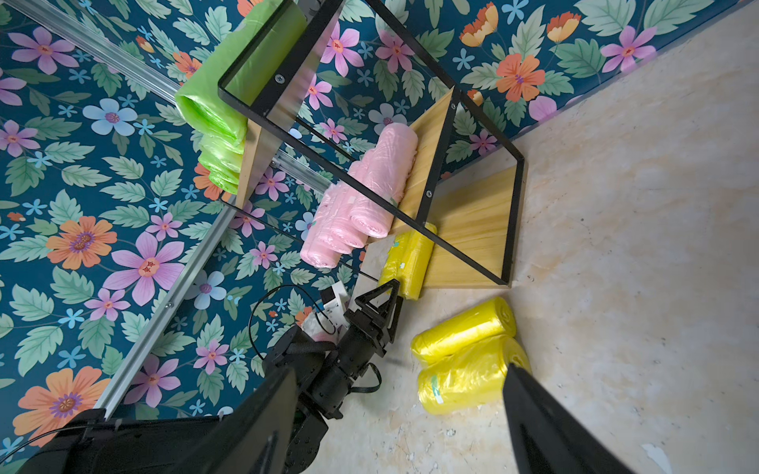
Q1. Shift needed to aim at the pink roll near 388,165, excluding any forward motion, in millimetres? Just the number. Use signs: + is left and up.
A1. (+6, +12)

Q2. Compute the lateral displacement of the shelved yellow roll near 412,269 from the center of the fingertips. I need it in millimetres. Just the number. Use signs: + is left.
A2. -34

Q3. How far must you still advance to be level with the shelved yellow roll near 412,269, in millimetres? Just the number.
A3. 329

